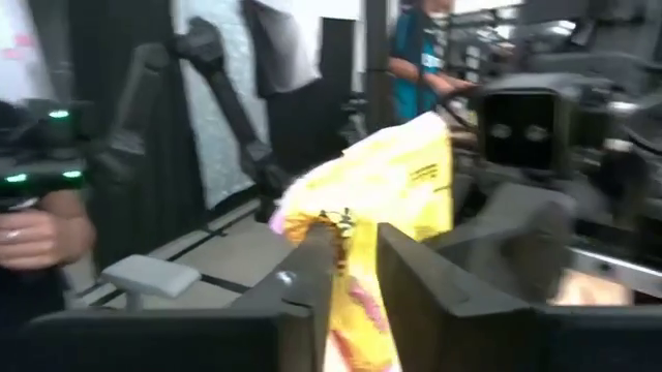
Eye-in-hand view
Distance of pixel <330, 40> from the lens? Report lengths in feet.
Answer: Approx. 10.6 ft.
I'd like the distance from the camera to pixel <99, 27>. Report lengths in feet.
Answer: Approx. 6.9 ft.
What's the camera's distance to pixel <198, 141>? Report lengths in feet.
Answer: Approx. 9.9 ft.
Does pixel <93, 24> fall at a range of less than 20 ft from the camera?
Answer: Yes.
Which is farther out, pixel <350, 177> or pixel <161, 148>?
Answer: Pixel <161, 148>.
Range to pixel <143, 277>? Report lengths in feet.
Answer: Approx. 2.6 ft.
